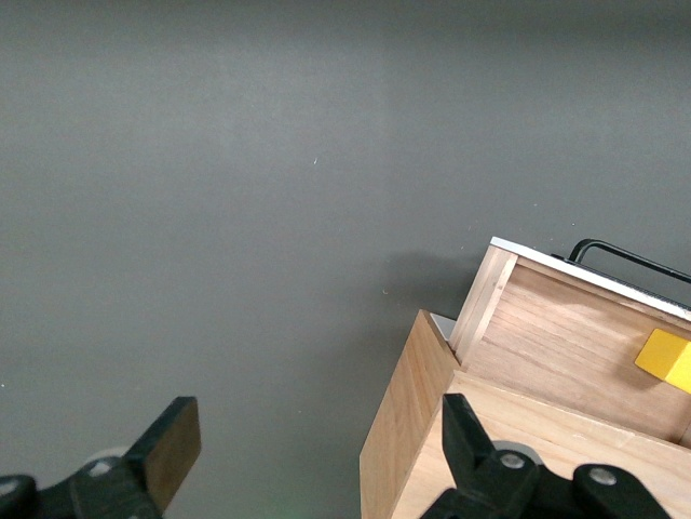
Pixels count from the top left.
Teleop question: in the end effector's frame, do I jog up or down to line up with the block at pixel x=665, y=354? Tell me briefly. Move down.
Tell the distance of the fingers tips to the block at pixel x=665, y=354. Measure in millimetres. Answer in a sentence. Measured at the fingertips, my distance to the block at pixel x=665, y=354 is 449 millimeters.
